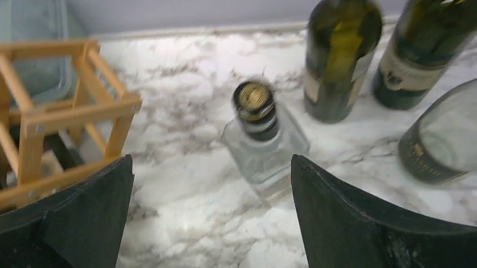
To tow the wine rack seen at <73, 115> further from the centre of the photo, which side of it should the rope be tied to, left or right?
Left.
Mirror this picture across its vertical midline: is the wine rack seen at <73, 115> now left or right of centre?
Right.
